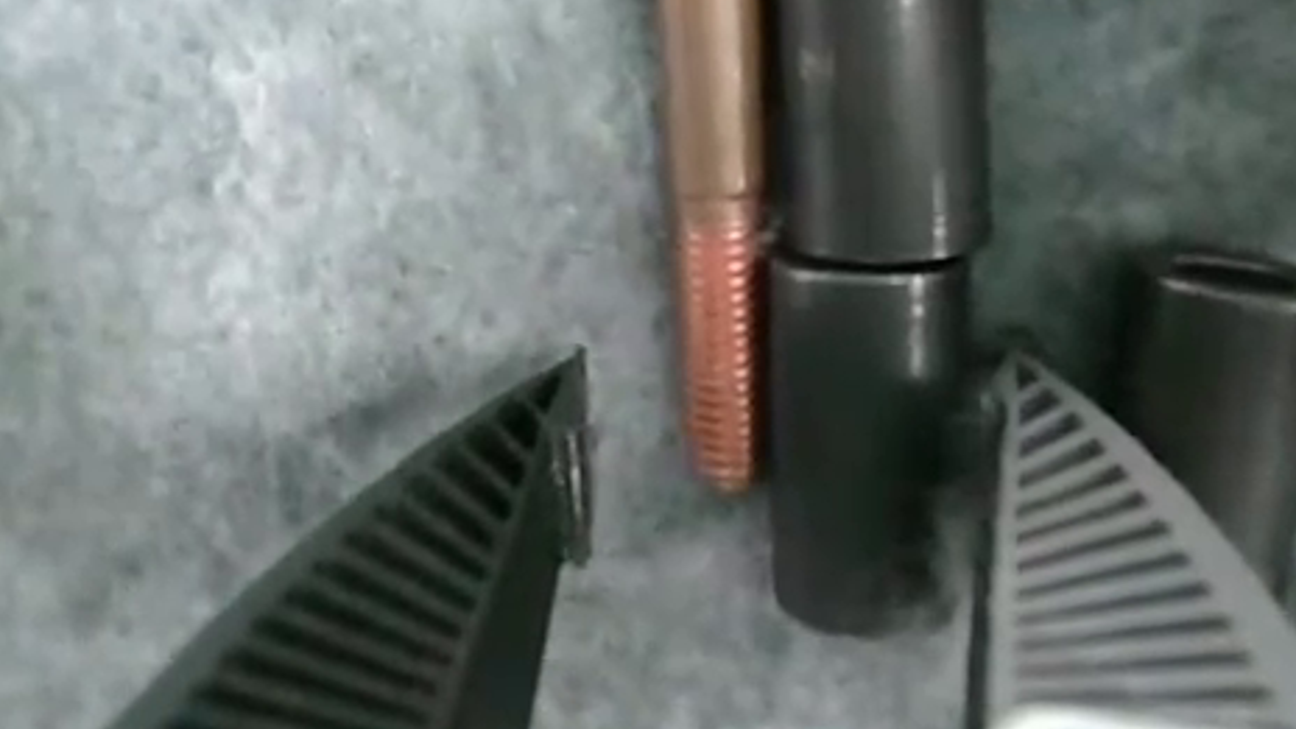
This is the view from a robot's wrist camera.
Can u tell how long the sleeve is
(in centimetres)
approximately 3.3 centimetres
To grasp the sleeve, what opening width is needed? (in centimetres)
approximately 1.6 centimetres
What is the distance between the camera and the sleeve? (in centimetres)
approximately 10.8 centimetres
